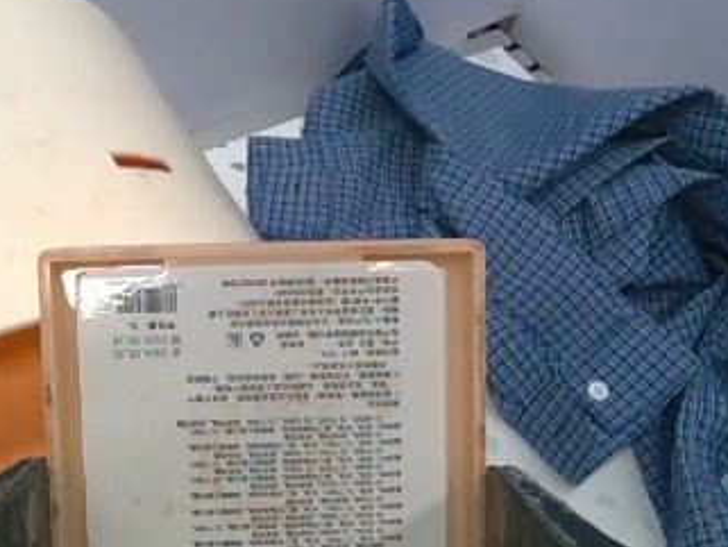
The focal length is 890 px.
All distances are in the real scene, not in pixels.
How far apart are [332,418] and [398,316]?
0.064ft

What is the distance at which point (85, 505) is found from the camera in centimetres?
13.6

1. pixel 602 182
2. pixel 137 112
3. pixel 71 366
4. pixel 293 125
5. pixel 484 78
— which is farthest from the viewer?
pixel 484 78

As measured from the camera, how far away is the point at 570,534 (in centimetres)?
10.6

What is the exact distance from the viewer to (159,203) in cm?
28.3

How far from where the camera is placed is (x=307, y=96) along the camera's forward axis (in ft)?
2.314

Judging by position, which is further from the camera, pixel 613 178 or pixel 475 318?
pixel 613 178

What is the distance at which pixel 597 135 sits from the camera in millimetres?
609

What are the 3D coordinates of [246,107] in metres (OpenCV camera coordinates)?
(-0.089, -0.123, 0.667)

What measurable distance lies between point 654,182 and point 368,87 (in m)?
0.231

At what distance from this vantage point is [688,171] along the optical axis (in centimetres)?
58.6

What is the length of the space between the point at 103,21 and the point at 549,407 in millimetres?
331

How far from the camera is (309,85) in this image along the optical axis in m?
0.711

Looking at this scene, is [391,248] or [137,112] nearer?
[391,248]

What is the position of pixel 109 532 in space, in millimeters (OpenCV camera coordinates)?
(-40, 41, 135)

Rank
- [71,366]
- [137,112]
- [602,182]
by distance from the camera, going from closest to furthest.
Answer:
[71,366] → [137,112] → [602,182]

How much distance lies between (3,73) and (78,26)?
5.2 cm

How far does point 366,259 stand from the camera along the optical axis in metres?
0.143

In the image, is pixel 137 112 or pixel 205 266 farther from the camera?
pixel 137 112

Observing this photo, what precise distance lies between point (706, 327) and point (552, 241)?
0.127m

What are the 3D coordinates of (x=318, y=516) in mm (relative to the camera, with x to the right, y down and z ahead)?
(-7, 39, 140)

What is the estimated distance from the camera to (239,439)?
0.456ft

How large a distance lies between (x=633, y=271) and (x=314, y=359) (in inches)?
18.60
